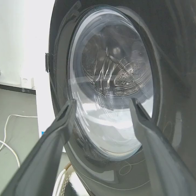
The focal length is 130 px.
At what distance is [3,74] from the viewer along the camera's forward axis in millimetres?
1119

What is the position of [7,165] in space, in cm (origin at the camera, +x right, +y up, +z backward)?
(-39.7, -29.7, -60.0)

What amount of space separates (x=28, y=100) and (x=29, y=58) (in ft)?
1.071

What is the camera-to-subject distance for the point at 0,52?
103.3 centimetres

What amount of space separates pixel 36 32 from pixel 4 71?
35.08 inches

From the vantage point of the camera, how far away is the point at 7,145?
69.4 cm

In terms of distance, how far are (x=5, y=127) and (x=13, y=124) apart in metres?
0.044

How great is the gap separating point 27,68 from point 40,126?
2.176ft

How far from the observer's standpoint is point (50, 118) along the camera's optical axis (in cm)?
56.6

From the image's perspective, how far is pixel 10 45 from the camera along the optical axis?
1000 mm

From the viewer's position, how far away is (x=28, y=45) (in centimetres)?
97.7

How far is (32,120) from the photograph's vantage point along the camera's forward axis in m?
0.881

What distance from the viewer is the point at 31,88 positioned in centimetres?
112.5

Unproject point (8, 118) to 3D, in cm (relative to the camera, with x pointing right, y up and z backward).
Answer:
(-56.8, -13.0, -87.5)

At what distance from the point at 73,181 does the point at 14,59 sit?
3.306 feet

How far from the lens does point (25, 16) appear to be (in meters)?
0.892

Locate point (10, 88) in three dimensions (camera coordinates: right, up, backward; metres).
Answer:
(-0.749, 0.085, -1.168)
